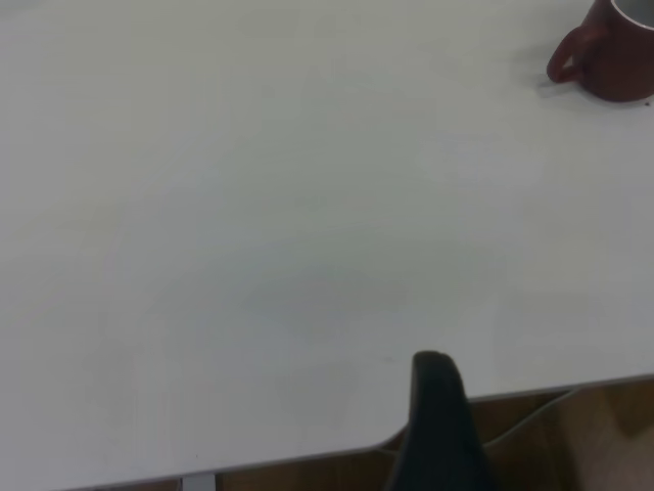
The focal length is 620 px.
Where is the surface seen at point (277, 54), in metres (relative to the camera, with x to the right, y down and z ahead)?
(-0.055, -0.191, 0.606)

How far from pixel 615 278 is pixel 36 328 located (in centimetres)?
45.8

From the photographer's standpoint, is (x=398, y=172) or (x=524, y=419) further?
(x=524, y=419)

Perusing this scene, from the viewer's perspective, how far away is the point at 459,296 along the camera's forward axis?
499mm

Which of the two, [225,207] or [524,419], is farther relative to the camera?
[524,419]

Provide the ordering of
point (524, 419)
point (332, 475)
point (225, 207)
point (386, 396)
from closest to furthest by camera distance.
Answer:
point (386, 396)
point (225, 207)
point (332, 475)
point (524, 419)

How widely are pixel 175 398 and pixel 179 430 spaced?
0.023 meters

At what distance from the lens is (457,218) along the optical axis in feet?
1.736

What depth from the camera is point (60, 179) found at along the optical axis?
0.547 m

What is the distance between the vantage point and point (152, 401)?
1.527 feet

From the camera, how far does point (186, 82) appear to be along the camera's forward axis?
0.592 m

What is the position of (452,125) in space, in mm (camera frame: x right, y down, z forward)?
(107, -116, 570)

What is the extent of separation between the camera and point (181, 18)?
0.626 m

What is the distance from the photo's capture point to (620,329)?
487 mm

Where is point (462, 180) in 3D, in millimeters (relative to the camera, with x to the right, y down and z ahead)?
(112, -63, 545)

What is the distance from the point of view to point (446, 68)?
1.964 ft

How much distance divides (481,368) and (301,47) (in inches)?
13.70

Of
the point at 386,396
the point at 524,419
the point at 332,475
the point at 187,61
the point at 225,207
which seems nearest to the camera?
the point at 386,396

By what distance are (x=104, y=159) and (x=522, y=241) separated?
1.205 feet

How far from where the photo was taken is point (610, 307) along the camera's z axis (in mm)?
495

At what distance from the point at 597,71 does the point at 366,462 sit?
0.824m

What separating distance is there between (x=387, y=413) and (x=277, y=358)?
9.3 centimetres

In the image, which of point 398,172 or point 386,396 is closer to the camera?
point 386,396
